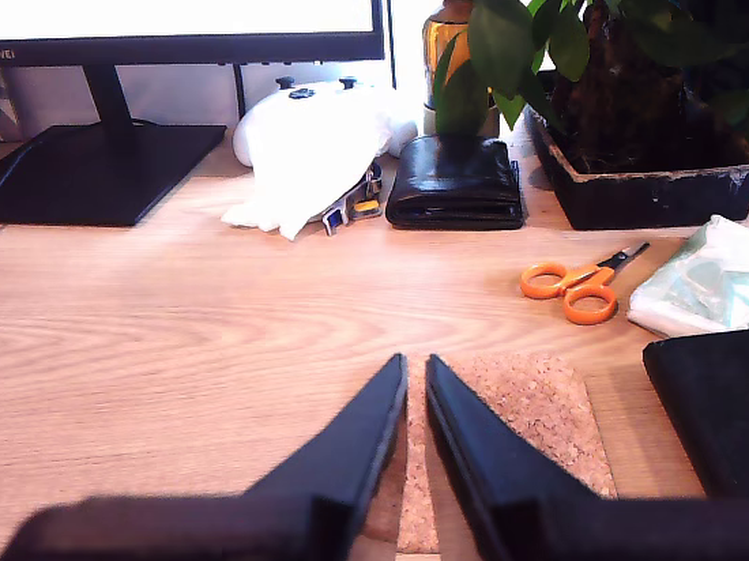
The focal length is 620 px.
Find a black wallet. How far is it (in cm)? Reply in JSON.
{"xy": [454, 183], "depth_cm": 43.1}
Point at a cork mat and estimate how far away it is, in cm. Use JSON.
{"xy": [533, 410], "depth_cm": 27.9}
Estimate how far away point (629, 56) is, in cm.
41.2
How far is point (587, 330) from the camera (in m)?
0.328
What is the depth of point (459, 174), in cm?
44.0
